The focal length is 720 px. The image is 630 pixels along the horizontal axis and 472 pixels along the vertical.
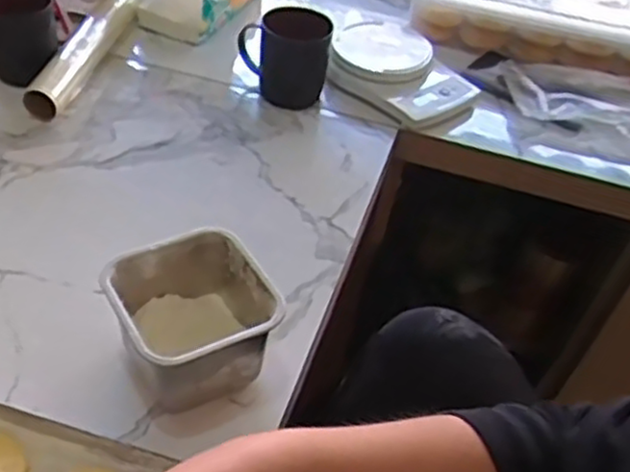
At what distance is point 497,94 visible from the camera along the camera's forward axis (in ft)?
3.00

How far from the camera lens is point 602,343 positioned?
97.2 cm

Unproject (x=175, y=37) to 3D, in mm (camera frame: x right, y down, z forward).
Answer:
(-188, -264, 978)

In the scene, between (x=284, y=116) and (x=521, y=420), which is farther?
(x=284, y=116)

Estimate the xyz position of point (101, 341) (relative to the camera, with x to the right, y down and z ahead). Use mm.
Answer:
(-183, 90, 599)

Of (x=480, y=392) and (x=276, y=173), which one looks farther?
(x=276, y=173)

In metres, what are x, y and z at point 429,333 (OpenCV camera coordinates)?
(0.086, 0.074, 0.549)

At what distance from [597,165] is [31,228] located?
0.61m

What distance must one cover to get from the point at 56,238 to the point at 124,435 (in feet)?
0.76

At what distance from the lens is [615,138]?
86.4 cm

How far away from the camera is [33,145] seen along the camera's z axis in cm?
78.7

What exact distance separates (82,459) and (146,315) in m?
0.13

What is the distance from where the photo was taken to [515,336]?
42.80 inches

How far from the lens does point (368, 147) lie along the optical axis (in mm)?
835

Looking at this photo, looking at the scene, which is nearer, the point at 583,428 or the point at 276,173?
the point at 583,428

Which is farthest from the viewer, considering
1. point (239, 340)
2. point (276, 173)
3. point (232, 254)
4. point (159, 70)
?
point (159, 70)

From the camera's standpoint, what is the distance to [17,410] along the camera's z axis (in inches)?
20.76

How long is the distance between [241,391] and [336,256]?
0.19m

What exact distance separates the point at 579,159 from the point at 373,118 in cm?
23.4

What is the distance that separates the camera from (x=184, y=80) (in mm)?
919

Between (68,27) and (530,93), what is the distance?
60.3cm

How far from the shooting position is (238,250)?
57.8cm

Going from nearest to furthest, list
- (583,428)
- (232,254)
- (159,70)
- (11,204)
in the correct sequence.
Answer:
(583,428) → (232,254) → (11,204) → (159,70)
